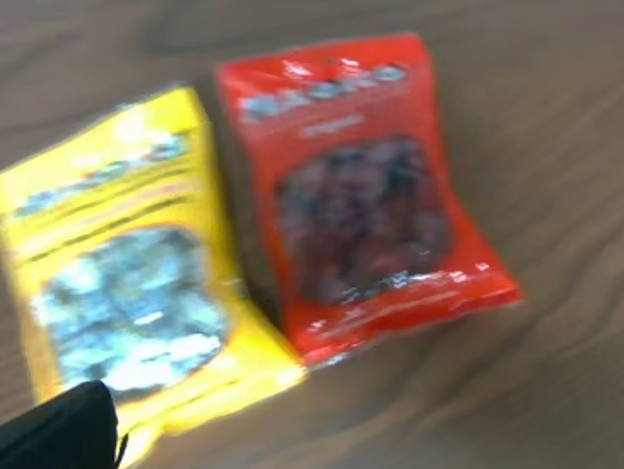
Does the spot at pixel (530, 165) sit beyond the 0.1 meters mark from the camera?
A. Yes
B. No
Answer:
A. Yes
